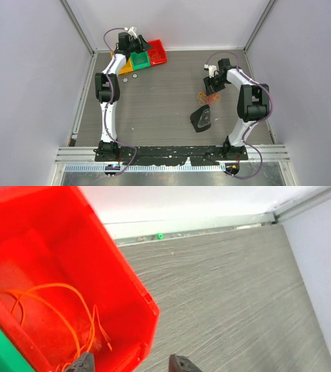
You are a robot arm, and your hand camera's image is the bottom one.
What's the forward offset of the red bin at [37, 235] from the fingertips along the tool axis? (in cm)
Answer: Approximately 16.0 cm.
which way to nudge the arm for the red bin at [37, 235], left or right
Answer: Easy: left.
